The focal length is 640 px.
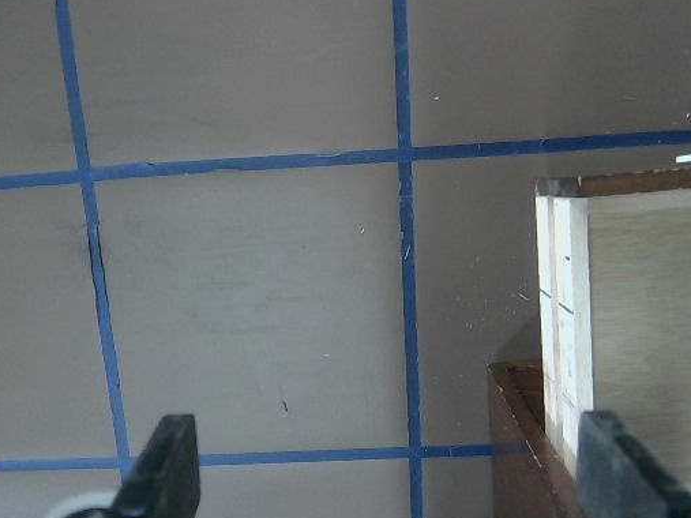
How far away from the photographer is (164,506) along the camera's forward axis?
0.117 meters

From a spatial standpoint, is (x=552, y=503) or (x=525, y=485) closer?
(x=552, y=503)

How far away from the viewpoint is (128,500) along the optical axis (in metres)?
0.109

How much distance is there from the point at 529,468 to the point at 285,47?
32.5 centimetres

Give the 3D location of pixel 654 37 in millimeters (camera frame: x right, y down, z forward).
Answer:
(216, -155, 448)

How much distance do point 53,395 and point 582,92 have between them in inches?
18.53

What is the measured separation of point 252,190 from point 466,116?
166mm

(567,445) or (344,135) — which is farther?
(344,135)

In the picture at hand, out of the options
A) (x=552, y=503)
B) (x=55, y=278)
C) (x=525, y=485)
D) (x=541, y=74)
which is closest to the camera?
(x=552, y=503)

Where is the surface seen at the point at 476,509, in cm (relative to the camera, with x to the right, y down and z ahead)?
(10.7, 20.5, 52.0)

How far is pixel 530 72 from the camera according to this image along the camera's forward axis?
455mm

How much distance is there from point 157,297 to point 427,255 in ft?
0.694

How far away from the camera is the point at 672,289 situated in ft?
1.173

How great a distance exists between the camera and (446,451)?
512mm

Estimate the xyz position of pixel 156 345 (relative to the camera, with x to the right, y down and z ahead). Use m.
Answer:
(-0.150, 0.069, 0.504)

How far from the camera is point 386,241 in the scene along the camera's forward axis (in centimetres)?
48.2

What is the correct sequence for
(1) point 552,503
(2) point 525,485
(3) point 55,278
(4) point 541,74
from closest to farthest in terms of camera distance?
(1) point 552,503
(2) point 525,485
(4) point 541,74
(3) point 55,278

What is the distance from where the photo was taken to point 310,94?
1.520 ft

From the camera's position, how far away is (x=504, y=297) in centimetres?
48.6

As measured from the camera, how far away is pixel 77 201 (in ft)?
1.588

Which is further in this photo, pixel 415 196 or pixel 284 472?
pixel 284 472

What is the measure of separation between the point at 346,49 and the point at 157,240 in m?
0.201

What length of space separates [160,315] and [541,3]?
14.30 inches
